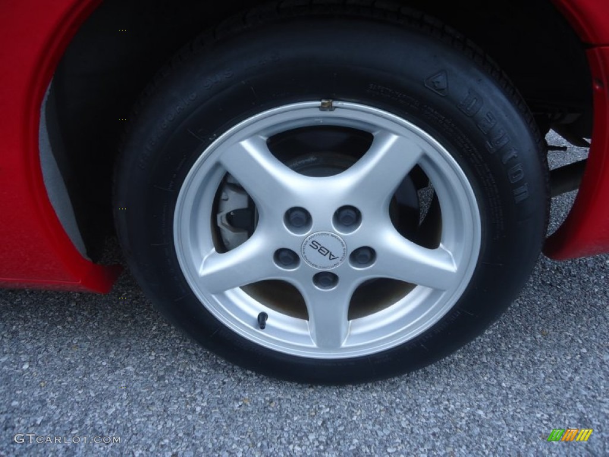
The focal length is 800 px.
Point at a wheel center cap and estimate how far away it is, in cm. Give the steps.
Position in the image: (323, 250)
Endpoints: (300, 249), (346, 251)
Size in the image = √((346 − 300)² + (251 − 249)²) = 46 px
Physical size ≈ 6.5 cm
Distance = focal length × physical size / size in the image = 800 × 6.5 / 46 = 113.0 cm
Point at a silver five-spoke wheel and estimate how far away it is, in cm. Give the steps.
Position in the image: (327, 235)
Endpoints: (173, 225), (478, 245)
Size in the image = √((478 − 173)² + (245 − 225)²) = 306 px
Physical size ≈ 43.9 cm
Distance = focal length × physical size / size in the image = 800 × 43.9 / 306 = 114.8 cm
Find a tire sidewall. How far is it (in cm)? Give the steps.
Position in the image: (356, 78)
Endpoints: (122, 160), (542, 173)
Size in the image = √((542 − 122)² + (173 − 160)²) = 420 px
Physical size ≈ 56.3 cm
Distance = focal length × physical size / size in the image = 800 × 56.3 / 420 = 107.2 cm
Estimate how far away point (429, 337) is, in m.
1.216
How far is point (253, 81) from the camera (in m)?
1.051
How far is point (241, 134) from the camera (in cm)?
108.9
